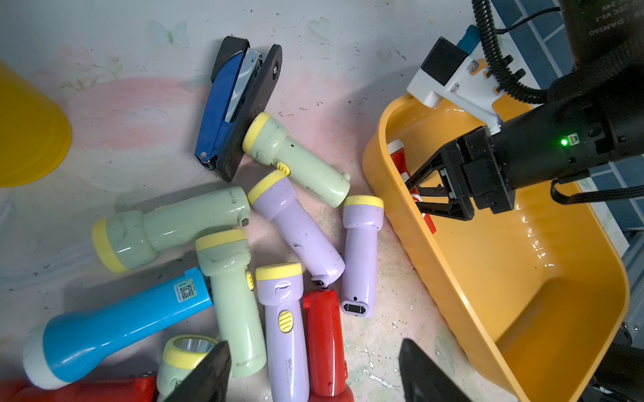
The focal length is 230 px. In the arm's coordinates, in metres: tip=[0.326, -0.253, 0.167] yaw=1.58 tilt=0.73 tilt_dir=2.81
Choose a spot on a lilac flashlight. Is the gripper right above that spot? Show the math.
Lilac flashlight: at (285, 330)
Spot straight below the gripper: (278, 302)
Gap right in the picture ≈ 0.008 m
Gap up in the picture ≈ -0.023 m
Picture right, in the arm's axes = (cos(yaw), sin(yaw)) = (cos(1.58), sin(1.58)) = (-0.009, 1.000)
Picture up, in the arm's axes = (-sin(yaw), cos(yaw)) = (-1.000, -0.009)
Move = gap right × picture right + gap up × picture up = 0.008 × (-0.009, 1.000) + (-0.023) × (-1.000, -0.009) = (0.023, 0.008) m
New position = tip + move = (0.326, -0.253) + (0.023, 0.008) = (0.349, -0.245) m
Distance to move = √(0.023² + 0.008²) = 0.024 m
Lined up (within 0.02 m)? 0.024 ≥ 0.02, so no
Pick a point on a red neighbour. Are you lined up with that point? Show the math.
Red neighbour: at (325, 341)
Spot straight below the gripper: (278, 302)
Gap right in the picture ≈ 0.048 m
Gap up in the picture ≈ -0.035 m
Picture right, in the arm's axes = (cos(yaw), sin(yaw)) = (cos(1.58), sin(1.58)) = (-0.009, 1.000)
Picture up, in the arm's axes = (-sin(yaw), cos(yaw)) = (-1.000, -0.009)
Move = gap right × picture right + gap up × picture up = 0.048 × (-0.009, 1.000) + (-0.035) × (-1.000, -0.009) = (0.035, 0.048) m
New position = tip + move = (0.326, -0.253) + (0.035, 0.048) = (0.361, -0.205) m
Distance to move = √(0.035² + 0.048²) = 0.059 m
Lined up (within 0.02 m)? 0.059 ≥ 0.02, so no
